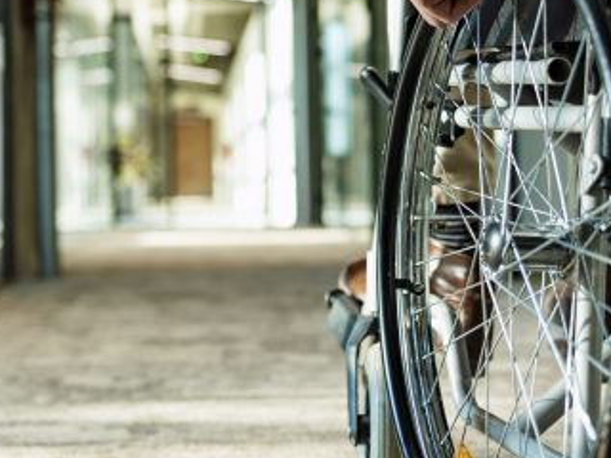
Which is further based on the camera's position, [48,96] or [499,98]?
[48,96]

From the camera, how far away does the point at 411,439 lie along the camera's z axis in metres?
1.22

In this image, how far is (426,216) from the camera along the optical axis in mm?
1263

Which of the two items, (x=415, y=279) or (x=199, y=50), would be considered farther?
(x=199, y=50)

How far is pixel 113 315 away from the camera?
3865 millimetres

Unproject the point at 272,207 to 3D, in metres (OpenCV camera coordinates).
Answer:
(-0.32, -0.21, 12.75)

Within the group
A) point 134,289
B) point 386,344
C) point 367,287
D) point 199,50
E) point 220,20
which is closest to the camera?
point 386,344

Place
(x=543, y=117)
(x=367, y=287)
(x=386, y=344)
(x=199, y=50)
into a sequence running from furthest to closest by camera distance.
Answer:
(x=199, y=50) > (x=367, y=287) > (x=386, y=344) > (x=543, y=117)

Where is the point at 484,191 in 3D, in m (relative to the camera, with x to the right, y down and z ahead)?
(0.16, -0.03, 1.18)

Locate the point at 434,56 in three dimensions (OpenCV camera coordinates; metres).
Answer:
(0.12, -0.16, 1.22)

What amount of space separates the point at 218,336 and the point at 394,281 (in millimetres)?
2054

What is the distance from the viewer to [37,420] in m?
2.16

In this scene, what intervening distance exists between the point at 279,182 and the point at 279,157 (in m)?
0.23

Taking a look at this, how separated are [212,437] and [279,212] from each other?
10208 mm

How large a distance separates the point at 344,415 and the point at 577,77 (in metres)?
1.18

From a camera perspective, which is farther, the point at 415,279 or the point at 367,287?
the point at 367,287

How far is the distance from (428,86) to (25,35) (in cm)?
435

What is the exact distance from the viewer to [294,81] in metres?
11.6

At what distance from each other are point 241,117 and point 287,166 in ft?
25.1

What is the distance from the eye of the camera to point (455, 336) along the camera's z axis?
1.27 metres

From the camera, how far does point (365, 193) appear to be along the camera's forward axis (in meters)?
8.87

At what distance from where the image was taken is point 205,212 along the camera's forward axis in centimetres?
1895

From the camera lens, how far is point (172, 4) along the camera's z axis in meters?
17.2
